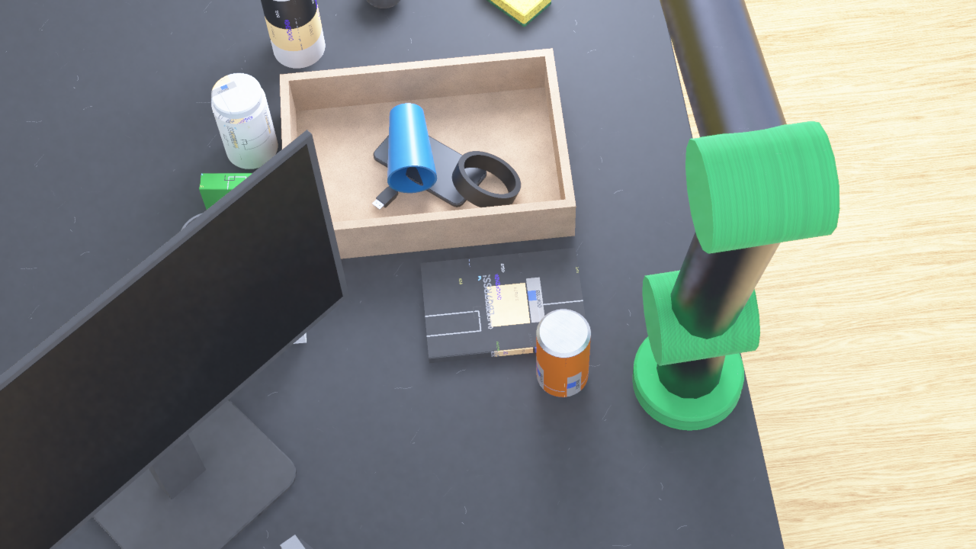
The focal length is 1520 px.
Input: So how far away from us is the book at [496, 302] in this picture in m? Number only.
Output: 1.98
Input: Depth to the monitor at [172, 377], please. [m] Number only.
Output: 1.65
Input: Find the depth of the can at [563, 352]. [m] Number only.
Output: 1.82
Input: How far does the camera sit from the spot at [5, 455] in m? Number only.
Output: 1.50
